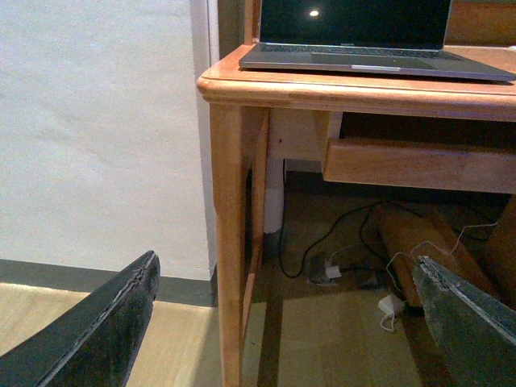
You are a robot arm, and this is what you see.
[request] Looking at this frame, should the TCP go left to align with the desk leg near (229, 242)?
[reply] yes
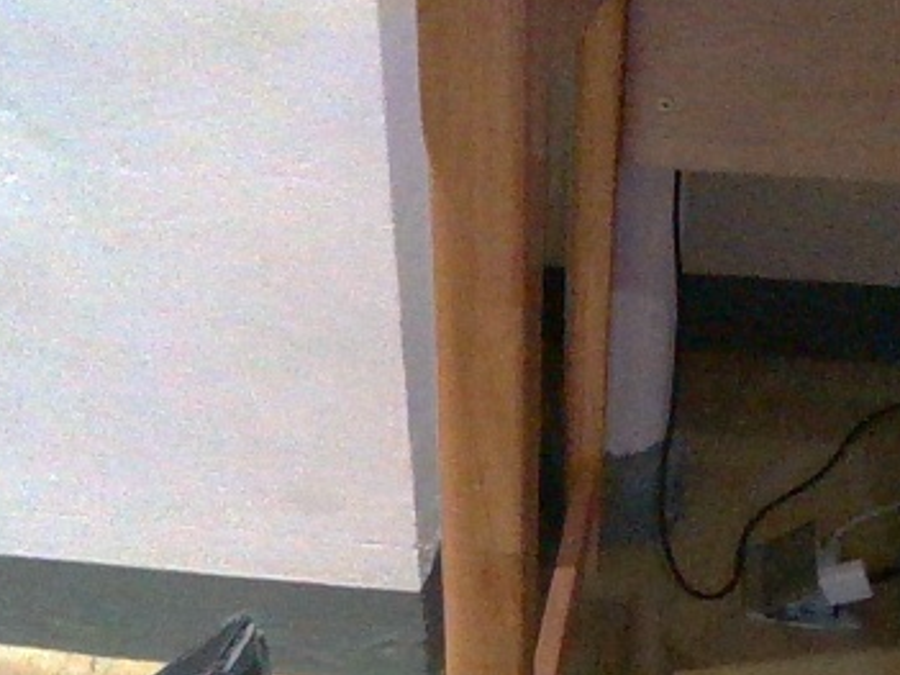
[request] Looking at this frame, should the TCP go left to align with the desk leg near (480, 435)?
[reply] yes
